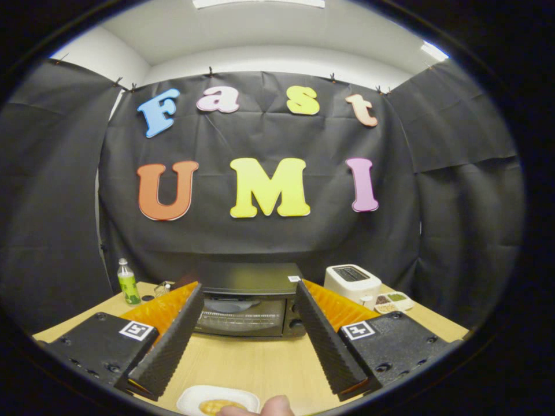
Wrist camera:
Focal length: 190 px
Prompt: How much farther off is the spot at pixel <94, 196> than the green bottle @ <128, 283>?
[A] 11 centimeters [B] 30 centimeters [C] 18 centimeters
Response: [C]

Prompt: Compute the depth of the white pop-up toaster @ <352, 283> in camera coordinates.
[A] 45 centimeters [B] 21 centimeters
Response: [A]

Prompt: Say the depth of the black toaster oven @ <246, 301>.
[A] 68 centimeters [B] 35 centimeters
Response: [B]

